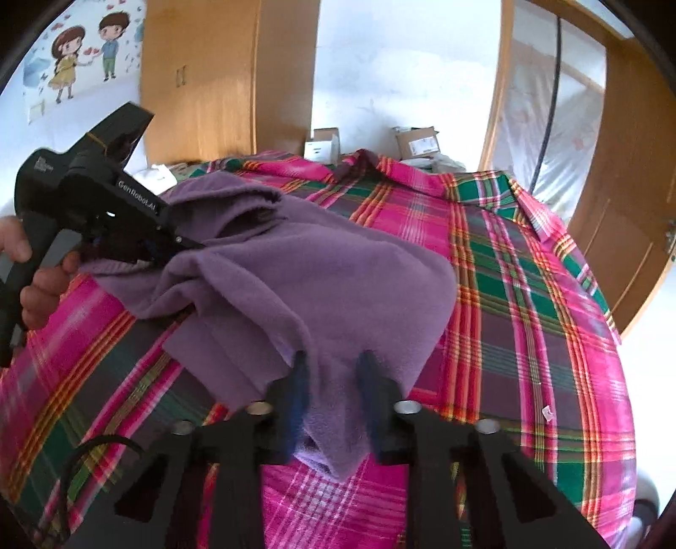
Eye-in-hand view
Tell me whether the plaid cloth at pixel (527, 295) is closer to the camera than point (440, 384). Write 1 for yes and 0 for no. 0
Tell me whether point (381, 265) is closer to the camera than point (273, 363). Write 1 for yes and 0 for no. 0
Tell me whether point (239, 202) is closer to the camera than point (524, 143). Write 1 for yes and 0 for no. 1
Tell me whether point (535, 346) is closer to the camera than point (314, 169). Write 1 for yes and 0 for no. 1
